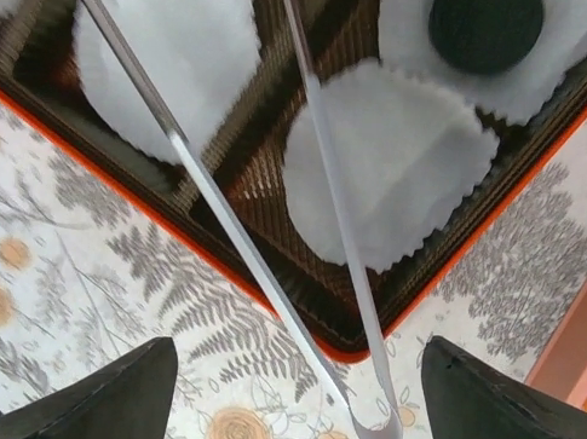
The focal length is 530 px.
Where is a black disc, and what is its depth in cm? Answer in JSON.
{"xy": [484, 13], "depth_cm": 21.7}
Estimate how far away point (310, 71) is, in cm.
22.8
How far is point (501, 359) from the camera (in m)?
0.27
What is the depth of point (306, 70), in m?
0.22
